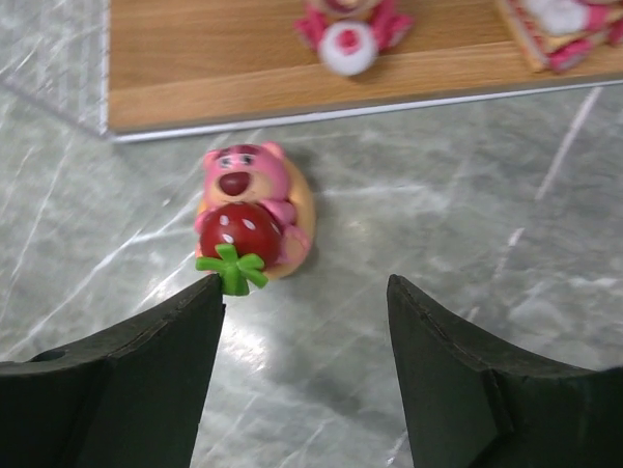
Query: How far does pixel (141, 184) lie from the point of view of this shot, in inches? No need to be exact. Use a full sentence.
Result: The distance from the camera to pixel (141, 184) is 8 inches.
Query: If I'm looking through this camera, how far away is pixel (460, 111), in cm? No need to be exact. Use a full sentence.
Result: In this image, the depth of pixel (460, 111) is roughly 19 centimeters.
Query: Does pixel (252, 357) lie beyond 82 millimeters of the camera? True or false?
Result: true
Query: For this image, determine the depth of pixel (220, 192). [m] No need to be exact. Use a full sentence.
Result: Along the camera's viewing axis, pixel (220, 192) is 0.17 meters out.
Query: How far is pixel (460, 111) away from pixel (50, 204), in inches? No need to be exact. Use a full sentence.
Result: The Euclidean distance from pixel (460, 111) to pixel (50, 204) measures 9 inches.
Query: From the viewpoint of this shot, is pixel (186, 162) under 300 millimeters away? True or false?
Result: true
